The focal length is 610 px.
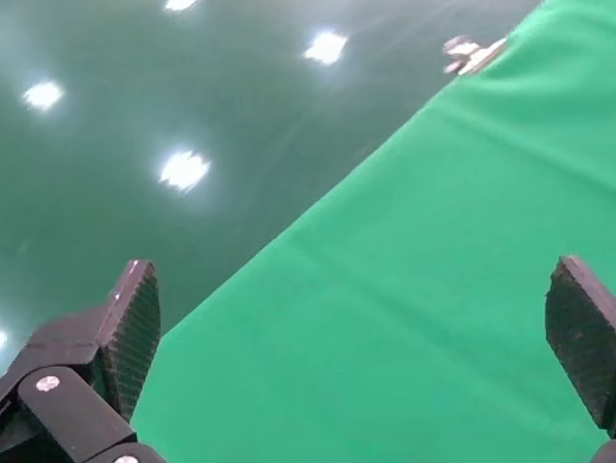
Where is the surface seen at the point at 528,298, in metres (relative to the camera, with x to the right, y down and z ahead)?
(0.201, 0.061, 0.550)

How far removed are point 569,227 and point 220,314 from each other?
1.146 feet

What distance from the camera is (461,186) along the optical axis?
63.5 cm

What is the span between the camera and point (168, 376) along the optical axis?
53.1 cm

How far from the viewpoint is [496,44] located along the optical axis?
0.768 metres

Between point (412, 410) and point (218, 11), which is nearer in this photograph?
point (412, 410)

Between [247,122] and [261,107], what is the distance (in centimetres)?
2.9

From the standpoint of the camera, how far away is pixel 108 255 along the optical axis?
61.2 cm

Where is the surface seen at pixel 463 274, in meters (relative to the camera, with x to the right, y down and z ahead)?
(0.146, 0.041, 0.569)

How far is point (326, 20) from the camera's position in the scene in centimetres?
81.5

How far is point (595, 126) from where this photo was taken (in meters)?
0.676

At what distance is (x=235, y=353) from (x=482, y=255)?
250mm

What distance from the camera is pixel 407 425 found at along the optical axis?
1.607 ft

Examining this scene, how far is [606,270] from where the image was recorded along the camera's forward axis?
0.562 m

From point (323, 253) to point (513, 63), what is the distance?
0.360 meters

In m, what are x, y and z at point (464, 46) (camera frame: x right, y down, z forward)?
(0.197, -0.232, 0.767)

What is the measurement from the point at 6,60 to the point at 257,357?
0.556 meters

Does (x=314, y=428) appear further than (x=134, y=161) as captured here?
No

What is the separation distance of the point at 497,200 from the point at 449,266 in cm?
9.8

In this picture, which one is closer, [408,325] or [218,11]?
[408,325]

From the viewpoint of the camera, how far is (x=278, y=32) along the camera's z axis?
2.642ft
